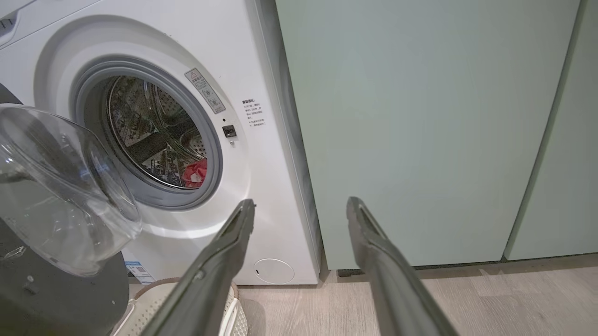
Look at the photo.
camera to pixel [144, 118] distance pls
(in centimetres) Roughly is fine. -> Approx. 71 centimetres
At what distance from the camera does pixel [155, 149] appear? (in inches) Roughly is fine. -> Approx. 28 inches
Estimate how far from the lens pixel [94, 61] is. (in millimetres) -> Approx. 391 millimetres
